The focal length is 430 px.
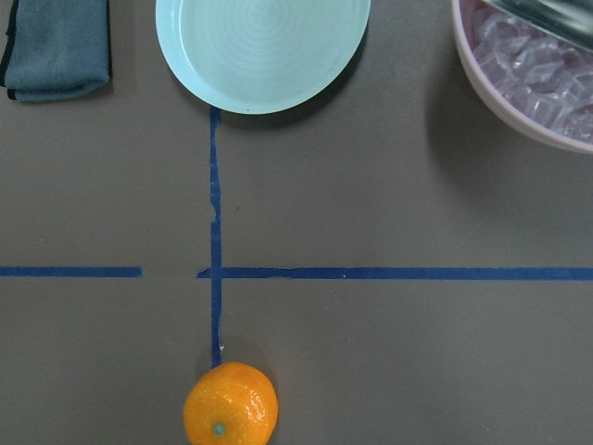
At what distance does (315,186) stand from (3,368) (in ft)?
1.173

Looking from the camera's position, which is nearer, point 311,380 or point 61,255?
point 311,380

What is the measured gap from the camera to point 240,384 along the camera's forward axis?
1.085 feet

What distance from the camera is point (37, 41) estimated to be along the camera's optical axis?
1.315 feet

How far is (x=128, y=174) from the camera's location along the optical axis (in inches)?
15.74

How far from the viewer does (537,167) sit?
0.336 meters

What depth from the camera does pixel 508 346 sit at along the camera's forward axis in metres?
0.339

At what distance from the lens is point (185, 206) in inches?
15.32

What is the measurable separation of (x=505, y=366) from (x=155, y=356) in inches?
11.82

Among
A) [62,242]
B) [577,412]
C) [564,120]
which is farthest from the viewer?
[62,242]

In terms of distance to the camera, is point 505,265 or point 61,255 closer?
point 505,265

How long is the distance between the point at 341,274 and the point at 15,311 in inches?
12.73

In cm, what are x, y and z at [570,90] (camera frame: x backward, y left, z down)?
(-28.9, -18.5, -8.9)

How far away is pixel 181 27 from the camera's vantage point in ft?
1.262

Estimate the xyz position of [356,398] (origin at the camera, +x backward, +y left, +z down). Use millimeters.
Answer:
(-359, -49, 148)

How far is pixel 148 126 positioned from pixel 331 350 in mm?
260

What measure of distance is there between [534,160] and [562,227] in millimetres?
56

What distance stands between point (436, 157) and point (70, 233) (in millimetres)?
342

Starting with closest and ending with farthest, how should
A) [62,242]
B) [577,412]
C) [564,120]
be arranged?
[564,120] → [577,412] → [62,242]

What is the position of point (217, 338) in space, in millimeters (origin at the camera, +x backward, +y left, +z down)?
(-382, 72, 105)

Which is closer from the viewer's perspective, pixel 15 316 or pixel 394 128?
pixel 394 128

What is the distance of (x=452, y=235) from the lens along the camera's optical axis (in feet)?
1.138

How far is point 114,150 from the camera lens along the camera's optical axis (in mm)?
403
